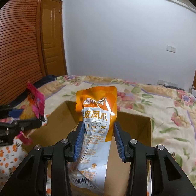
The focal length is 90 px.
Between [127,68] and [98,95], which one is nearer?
[98,95]

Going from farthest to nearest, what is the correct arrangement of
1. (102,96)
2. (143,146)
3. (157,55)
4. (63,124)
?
(157,55) > (63,124) > (102,96) > (143,146)

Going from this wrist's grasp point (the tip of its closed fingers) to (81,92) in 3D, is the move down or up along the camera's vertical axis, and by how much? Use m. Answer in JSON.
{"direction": "up", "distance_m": 0.048}

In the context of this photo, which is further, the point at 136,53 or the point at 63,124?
the point at 136,53

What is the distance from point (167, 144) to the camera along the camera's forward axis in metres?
0.27

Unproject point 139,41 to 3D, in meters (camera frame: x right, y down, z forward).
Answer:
(0.645, -0.885, 1.157)

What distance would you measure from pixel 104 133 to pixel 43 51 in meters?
0.97

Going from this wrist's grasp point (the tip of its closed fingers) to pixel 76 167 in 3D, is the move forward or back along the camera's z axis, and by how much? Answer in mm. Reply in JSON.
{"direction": "back", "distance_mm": 39}

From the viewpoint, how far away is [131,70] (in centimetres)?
146.0

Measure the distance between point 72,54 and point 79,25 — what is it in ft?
2.08

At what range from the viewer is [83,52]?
5.222 feet

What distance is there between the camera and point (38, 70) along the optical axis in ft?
2.45

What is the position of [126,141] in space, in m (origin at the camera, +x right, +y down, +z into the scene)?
(0.028, 0.042, 0.079)

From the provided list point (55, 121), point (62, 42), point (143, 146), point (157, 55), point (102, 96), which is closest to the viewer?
point (143, 146)

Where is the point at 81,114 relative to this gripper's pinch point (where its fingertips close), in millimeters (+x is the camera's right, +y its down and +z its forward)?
(-26, -16, 1)

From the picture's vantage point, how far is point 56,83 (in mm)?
804

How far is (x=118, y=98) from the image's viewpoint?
0.63 meters

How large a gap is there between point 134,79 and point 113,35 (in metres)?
0.84

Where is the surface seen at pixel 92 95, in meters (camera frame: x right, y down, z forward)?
(-0.008, -0.003, 0.137)

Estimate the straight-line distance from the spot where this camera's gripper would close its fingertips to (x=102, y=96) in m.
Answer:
0.04

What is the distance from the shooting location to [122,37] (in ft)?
3.99

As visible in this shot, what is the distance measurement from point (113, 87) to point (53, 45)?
1781 mm

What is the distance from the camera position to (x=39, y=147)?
6.3 centimetres

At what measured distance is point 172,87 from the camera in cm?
121.4

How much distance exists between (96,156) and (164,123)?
1.504 ft

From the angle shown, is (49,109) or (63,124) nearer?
(63,124)

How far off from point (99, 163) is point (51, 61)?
175.7cm
